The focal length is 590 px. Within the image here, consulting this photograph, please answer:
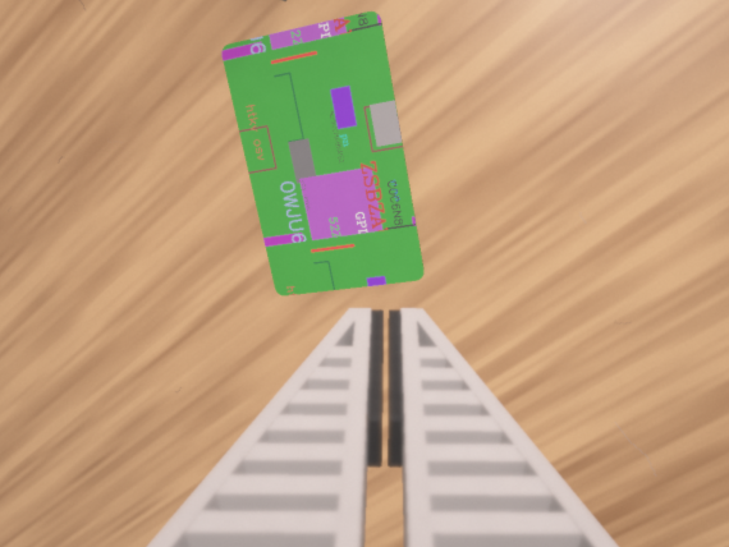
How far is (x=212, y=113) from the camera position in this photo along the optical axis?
198mm

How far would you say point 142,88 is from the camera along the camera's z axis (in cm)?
20.2

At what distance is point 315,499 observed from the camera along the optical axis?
0.213 feet

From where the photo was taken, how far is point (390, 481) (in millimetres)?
221

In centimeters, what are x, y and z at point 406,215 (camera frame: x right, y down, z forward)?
(1.4, -1.9, 19.0)

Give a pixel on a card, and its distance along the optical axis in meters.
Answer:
[325, 155], 0.191 meters

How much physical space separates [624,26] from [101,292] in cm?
20.2

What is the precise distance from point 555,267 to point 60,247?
182 millimetres

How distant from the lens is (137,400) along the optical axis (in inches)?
9.42

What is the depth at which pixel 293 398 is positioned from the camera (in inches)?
3.05

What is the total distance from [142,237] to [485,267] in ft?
0.408

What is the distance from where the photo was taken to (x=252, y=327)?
0.712 ft

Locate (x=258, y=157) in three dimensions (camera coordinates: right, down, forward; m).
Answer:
(-0.035, -0.039, 0.197)

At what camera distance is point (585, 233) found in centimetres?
17.8

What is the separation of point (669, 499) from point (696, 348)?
0.180ft
